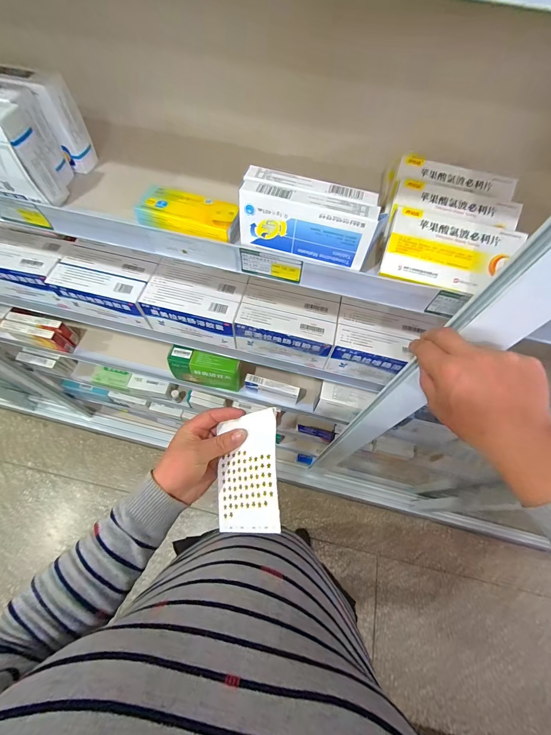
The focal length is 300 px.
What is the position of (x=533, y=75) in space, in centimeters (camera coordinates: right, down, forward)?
(26.4, -29.9, 30.6)

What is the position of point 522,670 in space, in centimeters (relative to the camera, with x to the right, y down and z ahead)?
(97.2, 118.9, 117.7)

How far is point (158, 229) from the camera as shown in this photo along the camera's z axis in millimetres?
345

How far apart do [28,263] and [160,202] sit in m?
0.319

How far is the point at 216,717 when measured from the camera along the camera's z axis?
18.0cm

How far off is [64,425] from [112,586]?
1369mm

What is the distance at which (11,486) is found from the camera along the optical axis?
4.193 ft

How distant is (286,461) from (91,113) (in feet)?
3.944

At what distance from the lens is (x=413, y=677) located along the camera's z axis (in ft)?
3.762

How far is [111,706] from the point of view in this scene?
0.175 m

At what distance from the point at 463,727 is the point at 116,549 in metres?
1.610

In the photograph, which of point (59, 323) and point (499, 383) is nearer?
point (499, 383)

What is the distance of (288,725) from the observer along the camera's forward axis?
0.180m

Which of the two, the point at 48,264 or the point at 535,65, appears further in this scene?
the point at 48,264

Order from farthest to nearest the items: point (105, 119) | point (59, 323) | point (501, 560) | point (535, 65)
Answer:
point (501, 560), point (59, 323), point (105, 119), point (535, 65)

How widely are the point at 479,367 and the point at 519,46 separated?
334 millimetres

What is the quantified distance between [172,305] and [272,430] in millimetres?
259

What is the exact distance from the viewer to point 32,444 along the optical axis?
54.75 inches

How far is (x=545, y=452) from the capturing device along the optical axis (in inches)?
9.16

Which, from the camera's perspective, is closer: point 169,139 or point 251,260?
point 251,260

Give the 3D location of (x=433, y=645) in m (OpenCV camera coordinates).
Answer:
(0.636, 1.117, 1.206)

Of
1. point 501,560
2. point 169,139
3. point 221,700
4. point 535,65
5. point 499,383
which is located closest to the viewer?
point 221,700

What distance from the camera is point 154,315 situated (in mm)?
489
